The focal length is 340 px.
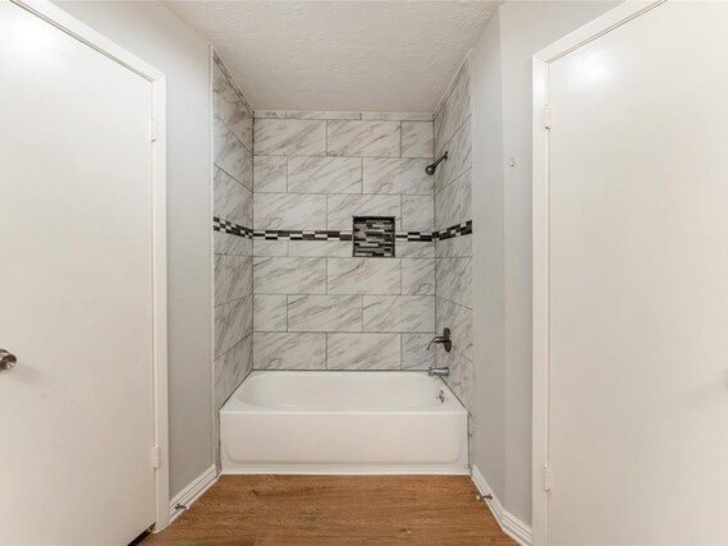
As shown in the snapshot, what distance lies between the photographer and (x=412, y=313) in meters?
2.81

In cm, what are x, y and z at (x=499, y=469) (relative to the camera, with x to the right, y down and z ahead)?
(64, 94, 167)

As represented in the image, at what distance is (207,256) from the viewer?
6.05 ft

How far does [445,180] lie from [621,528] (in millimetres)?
2003

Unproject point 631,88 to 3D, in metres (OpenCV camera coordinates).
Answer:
(0.86, -0.60, 1.15)

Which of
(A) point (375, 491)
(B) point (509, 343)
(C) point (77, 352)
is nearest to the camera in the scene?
(C) point (77, 352)

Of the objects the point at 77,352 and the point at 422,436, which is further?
the point at 422,436

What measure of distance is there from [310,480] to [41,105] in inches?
81.7

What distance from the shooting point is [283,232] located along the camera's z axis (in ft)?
8.94

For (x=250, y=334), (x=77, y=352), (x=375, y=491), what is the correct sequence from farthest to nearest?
(x=250, y=334) → (x=375, y=491) → (x=77, y=352)

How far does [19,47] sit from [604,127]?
1916 millimetres

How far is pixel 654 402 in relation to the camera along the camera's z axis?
110cm

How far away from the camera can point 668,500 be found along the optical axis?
1069mm

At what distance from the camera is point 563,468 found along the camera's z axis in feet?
4.54

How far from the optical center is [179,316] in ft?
5.35

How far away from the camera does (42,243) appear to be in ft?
3.51

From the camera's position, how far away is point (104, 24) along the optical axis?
1271 millimetres

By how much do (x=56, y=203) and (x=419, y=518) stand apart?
6.59ft

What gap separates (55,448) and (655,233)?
6.82 ft

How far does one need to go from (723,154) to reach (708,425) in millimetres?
741

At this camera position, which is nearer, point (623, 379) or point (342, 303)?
point (623, 379)

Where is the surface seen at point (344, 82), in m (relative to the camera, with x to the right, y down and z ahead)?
(-0.14, -1.28, 2.30)

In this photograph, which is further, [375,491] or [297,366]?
[297,366]
